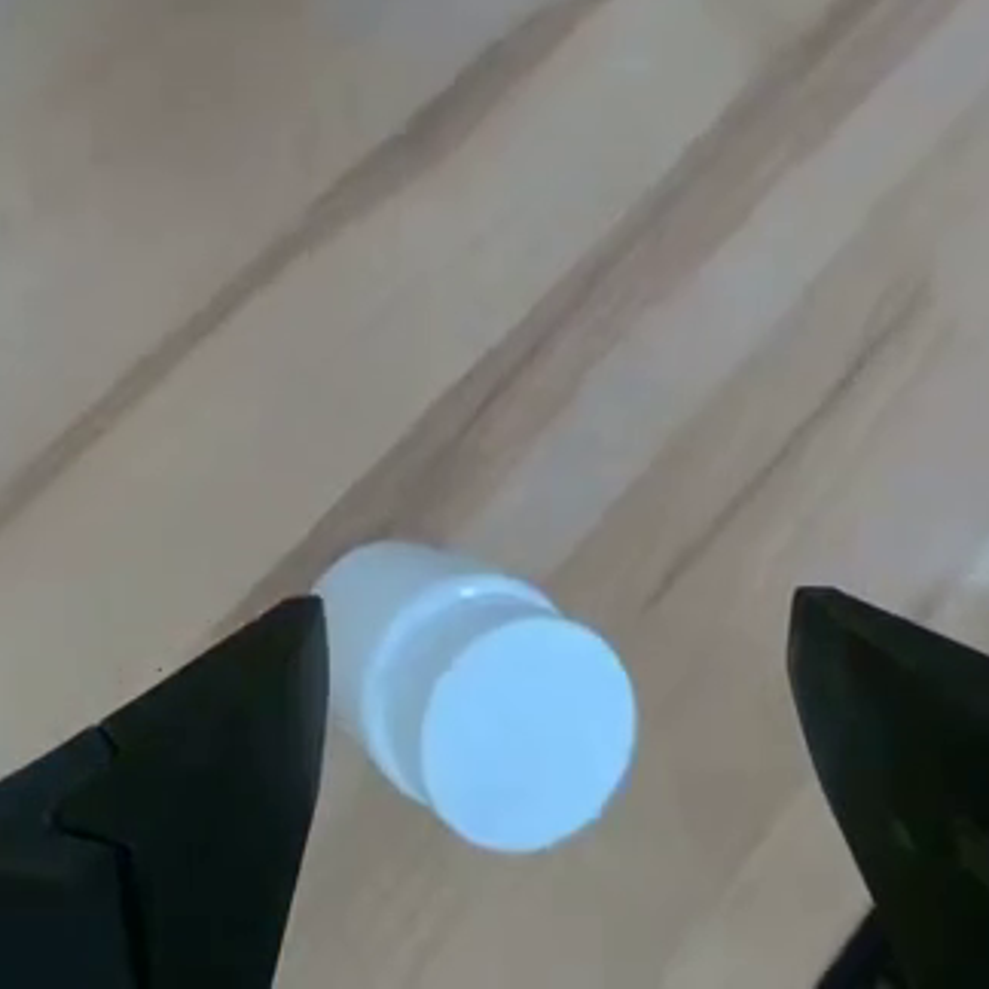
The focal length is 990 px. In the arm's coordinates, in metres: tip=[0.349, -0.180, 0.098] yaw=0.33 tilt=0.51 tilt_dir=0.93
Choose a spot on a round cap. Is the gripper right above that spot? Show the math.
Round cap: at (532, 709)
Spot straight below the gripper: (308, 513)
Error right in the picture: about 0.013 m
Error up in the picture: about -0.020 m
Picture right, in the arm's axes = (cos(yaw), sin(yaw)) = (cos(0.33), sin(0.33)) = (0.946, 0.324)
Picture up, in the arm's axes = (-sin(yaw), cos(yaw)) = (-0.324, 0.946)
Move = error right * picture right + error up * picture up = 0.013 * (0.946, 0.324) + (-0.020) * (-0.324, 0.946) = (0.019, -0.015) m
Target = tip + move = (0.349, -0.180) + (0.019, -0.015) = (0.368, -0.195) m
Length of the move = sqrt(0.019^2 + (-0.015)^2) = 0.024 m
Lined up (within 0.02 m)? 0.024 >= 0.02, so no
